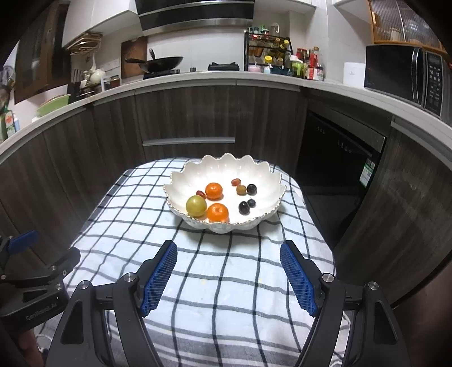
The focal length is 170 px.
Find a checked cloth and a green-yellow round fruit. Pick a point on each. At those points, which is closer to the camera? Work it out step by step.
Checked cloth: pixel (228, 307), depth ≈ 23.3 cm
Green-yellow round fruit: pixel (197, 205), depth ≈ 37.0 cm
Depths: 23.3 < 37.0
Closer to the camera: checked cloth
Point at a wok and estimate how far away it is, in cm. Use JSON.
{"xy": [163, 64], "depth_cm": 86.8}
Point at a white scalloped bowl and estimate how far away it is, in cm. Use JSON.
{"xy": [195, 176], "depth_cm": 49.0}
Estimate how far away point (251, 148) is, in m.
1.028
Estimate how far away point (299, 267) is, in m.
0.082
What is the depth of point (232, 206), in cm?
42.4
